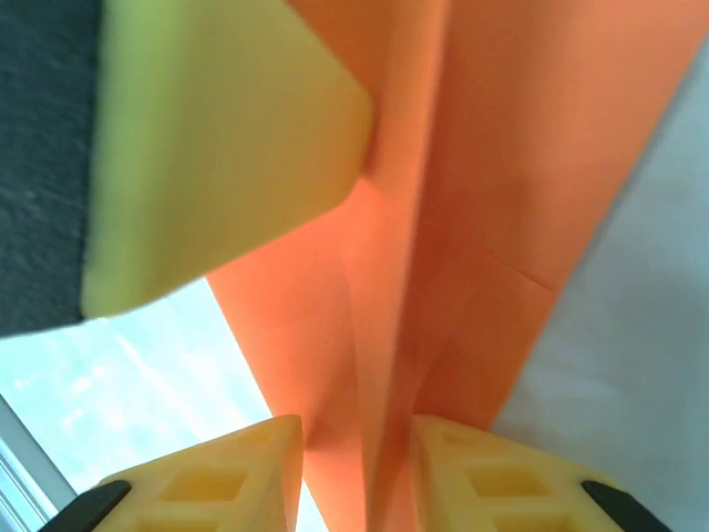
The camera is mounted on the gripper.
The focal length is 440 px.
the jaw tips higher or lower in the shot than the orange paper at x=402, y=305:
lower
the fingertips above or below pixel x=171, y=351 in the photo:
below
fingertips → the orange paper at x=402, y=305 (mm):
31
